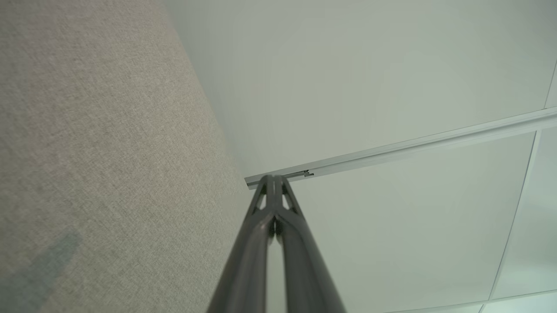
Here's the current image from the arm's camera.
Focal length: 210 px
Where along the depth axis is the spot at (122, 128), counting from the camera in meters? Just the number. 0.168
How much farther from the camera is the spot at (119, 221) than the spot at (57, 95) in meters? Just the number. 0.021
Give me the range from the camera to the spot at (100, 230). I need it in meters. Just the number. 0.136
Which is closest to the camera between the spot at (233, 212) and the spot at (130, 229)? spot at (130, 229)
How far is the spot at (232, 176) from where the picture was taken in meters? Just the number. 0.328
Now find how far the spot at (130, 229) is from the spot at (119, 221). I need it in meters. Just the number. 0.011
